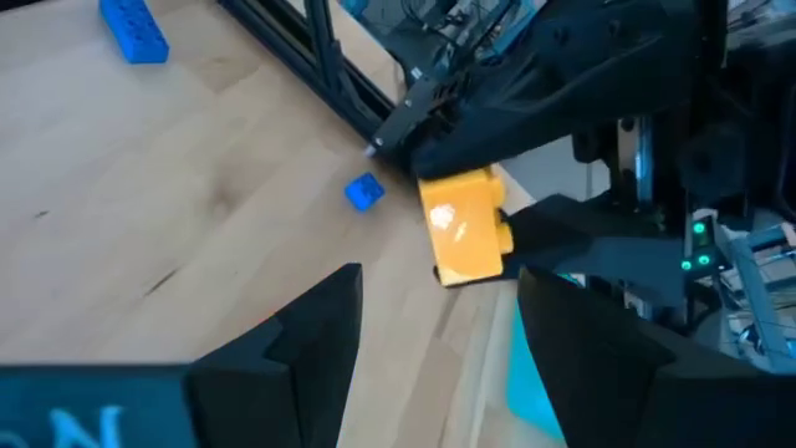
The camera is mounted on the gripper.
**Going straight, would the gripper go more than 8.9 millimeters wide of the yellow block seen at (463, 198)? (yes/no)**
yes

**Benchmarked against the blue block seen at (363, 191), is the yellow block seen at (463, 198) farther or closer from the viewer's standpoint?**
closer

**Will a move to the left bring the gripper farther from the blue block seen at (363, 191)? (yes/no)**
no

